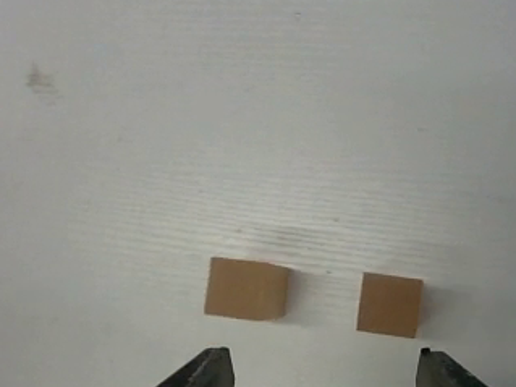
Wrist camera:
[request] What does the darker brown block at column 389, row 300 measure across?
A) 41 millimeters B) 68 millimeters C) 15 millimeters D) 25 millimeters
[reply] D)
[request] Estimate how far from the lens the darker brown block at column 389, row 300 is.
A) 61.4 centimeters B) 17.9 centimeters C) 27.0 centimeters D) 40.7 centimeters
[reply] C)
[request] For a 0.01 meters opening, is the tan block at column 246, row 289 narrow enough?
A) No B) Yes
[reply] A)
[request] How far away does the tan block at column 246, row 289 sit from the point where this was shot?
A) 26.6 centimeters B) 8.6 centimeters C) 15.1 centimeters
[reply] A)
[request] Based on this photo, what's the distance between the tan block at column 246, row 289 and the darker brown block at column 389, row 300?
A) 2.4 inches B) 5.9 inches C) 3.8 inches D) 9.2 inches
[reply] A)
